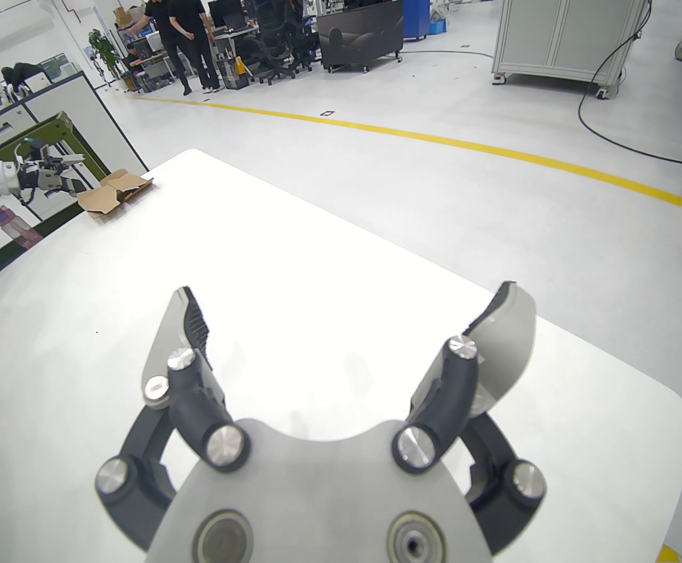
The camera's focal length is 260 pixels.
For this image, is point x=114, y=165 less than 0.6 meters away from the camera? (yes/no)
no
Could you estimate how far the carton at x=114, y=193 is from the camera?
roughly 0.56 meters
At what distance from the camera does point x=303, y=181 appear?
roughly 1.72 meters
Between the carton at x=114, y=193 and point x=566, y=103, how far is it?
roughly 3.00 meters
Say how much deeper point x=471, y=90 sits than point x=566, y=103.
roughly 0.44 meters
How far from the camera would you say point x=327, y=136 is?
roughly 2.14 meters
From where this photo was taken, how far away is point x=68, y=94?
roughly 1.10 meters
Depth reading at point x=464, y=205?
roughly 1.29 meters
